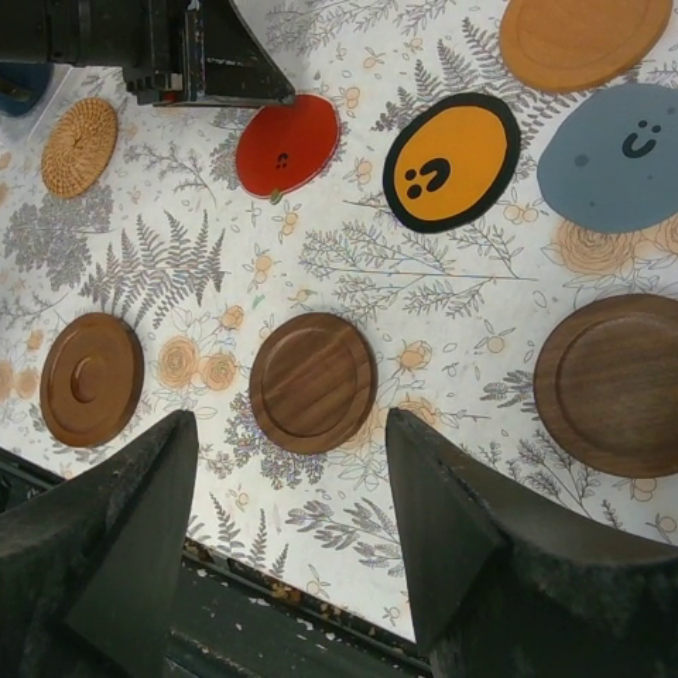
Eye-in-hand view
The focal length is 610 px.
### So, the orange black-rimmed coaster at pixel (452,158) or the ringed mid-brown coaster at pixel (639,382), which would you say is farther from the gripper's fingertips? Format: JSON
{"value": "orange black-rimmed coaster"}

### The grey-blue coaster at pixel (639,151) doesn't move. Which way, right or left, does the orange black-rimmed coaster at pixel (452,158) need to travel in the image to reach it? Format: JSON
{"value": "right"}

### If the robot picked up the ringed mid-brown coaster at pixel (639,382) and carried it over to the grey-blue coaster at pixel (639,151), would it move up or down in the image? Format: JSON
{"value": "up"}

